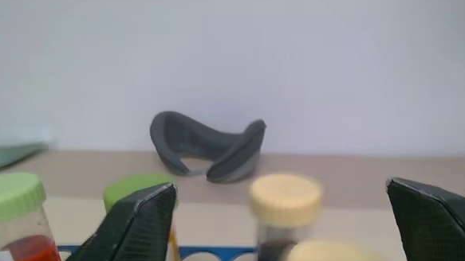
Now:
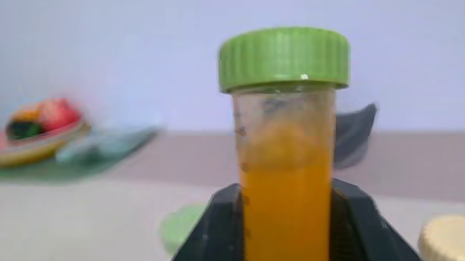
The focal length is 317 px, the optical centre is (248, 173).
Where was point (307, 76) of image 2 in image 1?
moved
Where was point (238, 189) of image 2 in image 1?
moved
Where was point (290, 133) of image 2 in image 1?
moved
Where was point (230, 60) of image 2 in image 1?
moved
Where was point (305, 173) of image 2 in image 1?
moved
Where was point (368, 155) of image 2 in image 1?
[256, 175]
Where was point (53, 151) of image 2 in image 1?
out of view
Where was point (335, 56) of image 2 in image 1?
moved
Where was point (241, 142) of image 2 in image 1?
moved
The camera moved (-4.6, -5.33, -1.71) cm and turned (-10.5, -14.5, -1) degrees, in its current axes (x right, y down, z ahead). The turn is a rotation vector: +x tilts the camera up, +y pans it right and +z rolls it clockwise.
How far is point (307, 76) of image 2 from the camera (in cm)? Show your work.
In image 1: it moved, so can't triangulate
Estimated depth ~ 6.8 cm
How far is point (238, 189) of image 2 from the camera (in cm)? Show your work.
In image 1: it moved, so can't triangulate
Estimated depth ~ 8.9 cm
